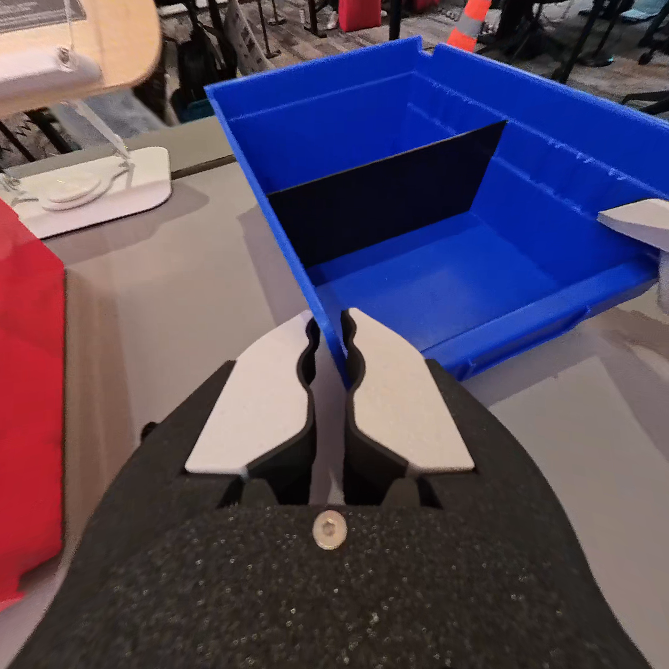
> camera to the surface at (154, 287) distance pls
26.0 centimeters
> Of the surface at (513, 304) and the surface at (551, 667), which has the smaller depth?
The surface at (551, 667)
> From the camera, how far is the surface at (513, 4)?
207.6 centimeters
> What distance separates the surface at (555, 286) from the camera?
22.0 centimeters
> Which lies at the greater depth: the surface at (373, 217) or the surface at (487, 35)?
The surface at (487, 35)
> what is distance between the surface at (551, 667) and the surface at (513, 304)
21.9 centimeters
